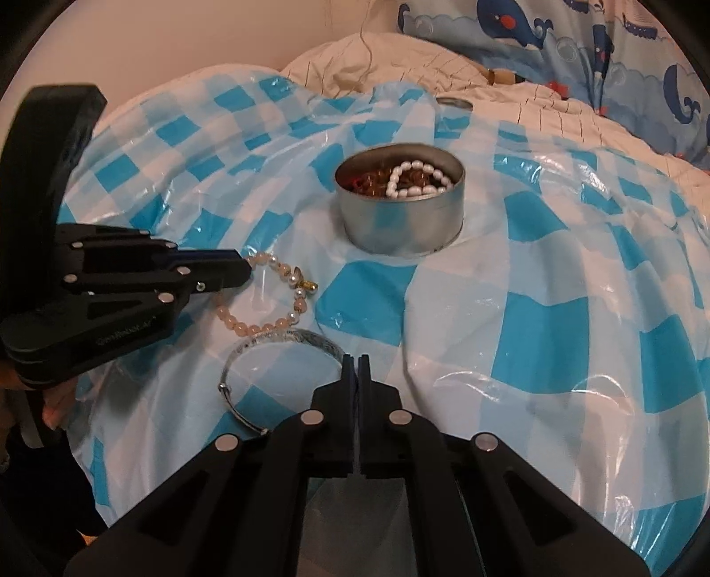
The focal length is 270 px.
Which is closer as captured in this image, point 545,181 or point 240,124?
point 545,181

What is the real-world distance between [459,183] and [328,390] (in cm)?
14.5

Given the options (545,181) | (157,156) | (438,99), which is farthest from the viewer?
(438,99)

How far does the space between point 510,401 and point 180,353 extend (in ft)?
0.54

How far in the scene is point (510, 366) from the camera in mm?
116

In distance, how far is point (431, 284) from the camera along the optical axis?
14.6cm

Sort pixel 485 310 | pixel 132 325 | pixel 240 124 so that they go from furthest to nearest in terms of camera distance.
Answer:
pixel 240 124 > pixel 485 310 > pixel 132 325

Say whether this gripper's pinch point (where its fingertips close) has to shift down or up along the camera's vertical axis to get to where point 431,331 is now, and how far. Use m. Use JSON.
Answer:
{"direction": "up", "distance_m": 0.020}

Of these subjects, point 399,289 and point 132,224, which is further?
point 132,224

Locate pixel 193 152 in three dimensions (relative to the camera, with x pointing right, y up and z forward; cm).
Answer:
(-22.2, 19.8, 28.5)

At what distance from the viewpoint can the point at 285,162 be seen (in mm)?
248

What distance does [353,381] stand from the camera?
10.1 cm

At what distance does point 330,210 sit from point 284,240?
2.11 inches

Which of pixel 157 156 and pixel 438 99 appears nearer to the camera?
pixel 157 156

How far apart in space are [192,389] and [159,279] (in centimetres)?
5.6

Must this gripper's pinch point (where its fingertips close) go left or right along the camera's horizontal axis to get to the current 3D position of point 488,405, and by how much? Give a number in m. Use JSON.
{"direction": "right", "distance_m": 0.058}

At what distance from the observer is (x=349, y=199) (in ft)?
0.56

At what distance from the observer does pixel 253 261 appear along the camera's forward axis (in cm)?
17.8

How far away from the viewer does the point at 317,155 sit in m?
0.24

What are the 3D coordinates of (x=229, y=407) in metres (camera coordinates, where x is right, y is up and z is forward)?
(-0.061, -0.053, 0.114)

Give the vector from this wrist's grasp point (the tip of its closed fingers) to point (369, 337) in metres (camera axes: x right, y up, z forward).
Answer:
(0.006, 0.015, 0.017)

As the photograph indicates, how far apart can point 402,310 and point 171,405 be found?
0.430ft

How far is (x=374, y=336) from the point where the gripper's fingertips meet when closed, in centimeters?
2.5

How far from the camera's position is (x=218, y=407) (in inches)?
4.44

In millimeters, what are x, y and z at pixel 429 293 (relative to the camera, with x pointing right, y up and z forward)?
(39, 3, 143)

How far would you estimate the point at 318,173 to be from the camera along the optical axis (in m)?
0.22

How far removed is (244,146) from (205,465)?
1.419 feet
